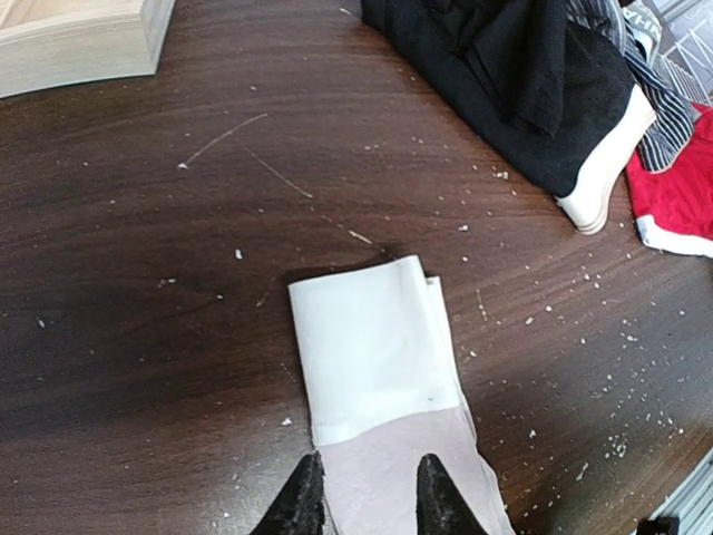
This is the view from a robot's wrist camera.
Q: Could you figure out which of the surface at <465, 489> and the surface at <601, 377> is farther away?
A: the surface at <601, 377>
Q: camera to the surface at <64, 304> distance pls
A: 13.9 centimeters
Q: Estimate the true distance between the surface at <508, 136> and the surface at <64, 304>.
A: 26.7 centimeters
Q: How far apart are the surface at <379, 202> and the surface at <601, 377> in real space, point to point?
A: 19.7 centimeters
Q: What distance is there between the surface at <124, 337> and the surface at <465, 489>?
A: 19.2 centimeters
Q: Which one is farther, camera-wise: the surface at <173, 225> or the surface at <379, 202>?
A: the surface at <379, 202>
